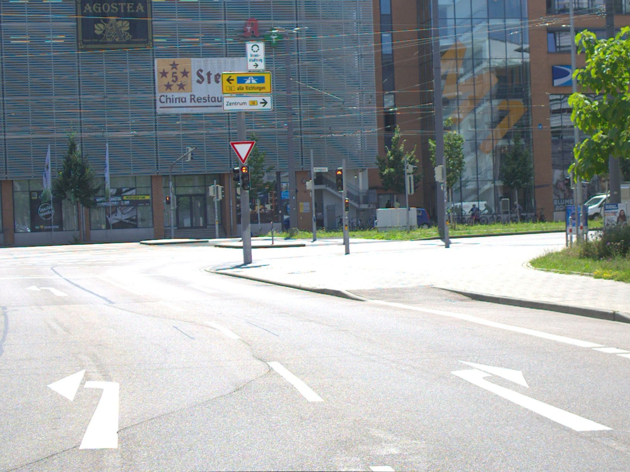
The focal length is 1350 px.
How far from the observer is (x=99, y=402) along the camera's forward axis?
37.2 ft

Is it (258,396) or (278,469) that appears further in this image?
(258,396)

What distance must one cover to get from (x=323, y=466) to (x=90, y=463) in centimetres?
149

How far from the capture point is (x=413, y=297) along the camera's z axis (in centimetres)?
2566

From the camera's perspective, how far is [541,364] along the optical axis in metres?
13.9

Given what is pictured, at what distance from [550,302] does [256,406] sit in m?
12.0

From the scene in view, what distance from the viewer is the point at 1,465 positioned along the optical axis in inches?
330

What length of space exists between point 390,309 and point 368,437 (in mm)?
13452

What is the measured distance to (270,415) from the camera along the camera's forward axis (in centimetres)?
1045

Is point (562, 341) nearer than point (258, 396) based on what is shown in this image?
No

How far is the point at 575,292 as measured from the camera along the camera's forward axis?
76.9 ft

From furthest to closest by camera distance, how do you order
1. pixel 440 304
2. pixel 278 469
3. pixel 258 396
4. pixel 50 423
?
pixel 440 304
pixel 258 396
pixel 50 423
pixel 278 469

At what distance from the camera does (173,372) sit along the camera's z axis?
13.5m

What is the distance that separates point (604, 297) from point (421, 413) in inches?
488

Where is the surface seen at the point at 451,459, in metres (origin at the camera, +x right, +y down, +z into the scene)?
(0.85, 1.39, 8.45)

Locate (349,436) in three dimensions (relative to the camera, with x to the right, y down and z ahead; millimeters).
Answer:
(242, 1388, 9401)

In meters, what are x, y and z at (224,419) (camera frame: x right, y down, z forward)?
(-0.69, 1.39, 10.27)

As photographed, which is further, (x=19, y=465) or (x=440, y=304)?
(x=440, y=304)

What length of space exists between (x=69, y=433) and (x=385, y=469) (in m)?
2.71

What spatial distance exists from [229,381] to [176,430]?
296 centimetres

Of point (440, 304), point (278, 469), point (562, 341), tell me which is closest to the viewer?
point (278, 469)

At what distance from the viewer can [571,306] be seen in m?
21.1

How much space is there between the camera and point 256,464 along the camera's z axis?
27.6 feet
